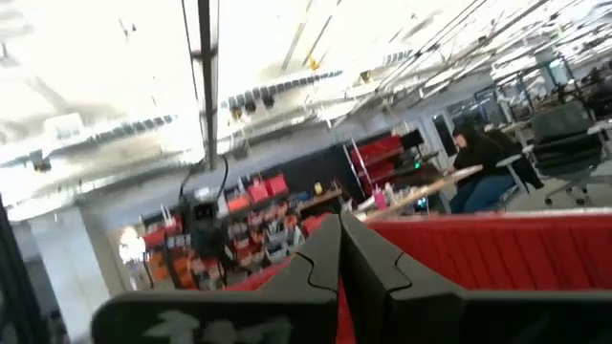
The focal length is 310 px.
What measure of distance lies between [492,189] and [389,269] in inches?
133.30

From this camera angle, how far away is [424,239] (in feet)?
1.74

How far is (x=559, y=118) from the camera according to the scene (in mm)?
3365

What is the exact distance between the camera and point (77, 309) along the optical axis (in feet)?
15.76

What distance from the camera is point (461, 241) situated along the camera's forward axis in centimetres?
44.2

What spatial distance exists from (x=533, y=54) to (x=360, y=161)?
3.68m

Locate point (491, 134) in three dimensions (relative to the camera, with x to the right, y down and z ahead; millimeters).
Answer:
(1899, -404, 3156)

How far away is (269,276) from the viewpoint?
612 millimetres

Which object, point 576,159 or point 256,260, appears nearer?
point 256,260

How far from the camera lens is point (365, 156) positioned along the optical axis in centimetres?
554.4

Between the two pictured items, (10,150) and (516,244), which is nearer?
(516,244)

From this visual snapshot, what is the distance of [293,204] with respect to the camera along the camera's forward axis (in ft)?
8.38

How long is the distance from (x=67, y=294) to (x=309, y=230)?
4.62m

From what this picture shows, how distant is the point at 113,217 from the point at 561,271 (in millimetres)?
5935

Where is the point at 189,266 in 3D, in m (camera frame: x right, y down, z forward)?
(-0.925, 0.732, 2.442)

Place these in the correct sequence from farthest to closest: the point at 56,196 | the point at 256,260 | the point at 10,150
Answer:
1. the point at 56,196
2. the point at 10,150
3. the point at 256,260

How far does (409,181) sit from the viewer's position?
3.10m

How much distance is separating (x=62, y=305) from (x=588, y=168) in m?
7.24

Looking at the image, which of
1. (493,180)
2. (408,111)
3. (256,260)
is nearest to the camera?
(256,260)

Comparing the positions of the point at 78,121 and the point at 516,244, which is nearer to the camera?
the point at 516,244

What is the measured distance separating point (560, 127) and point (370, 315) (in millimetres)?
4313

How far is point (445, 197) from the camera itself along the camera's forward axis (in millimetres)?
3079

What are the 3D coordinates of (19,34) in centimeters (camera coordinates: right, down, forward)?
(-236.0, -114.1, 253.2)
